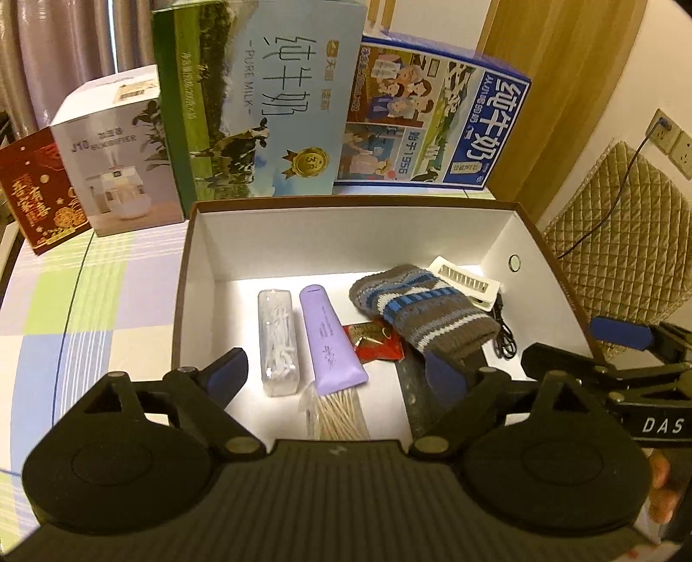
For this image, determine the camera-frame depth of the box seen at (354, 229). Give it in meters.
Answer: Approximately 0.315 m.
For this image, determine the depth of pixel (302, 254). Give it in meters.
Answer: Approximately 0.333 m.
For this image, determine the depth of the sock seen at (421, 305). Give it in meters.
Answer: Approximately 0.278 m.
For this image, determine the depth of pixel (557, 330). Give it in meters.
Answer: Approximately 0.276 m.
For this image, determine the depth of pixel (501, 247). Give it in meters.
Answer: Approximately 0.363 m.
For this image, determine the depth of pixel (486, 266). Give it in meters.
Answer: Approximately 0.398 m.
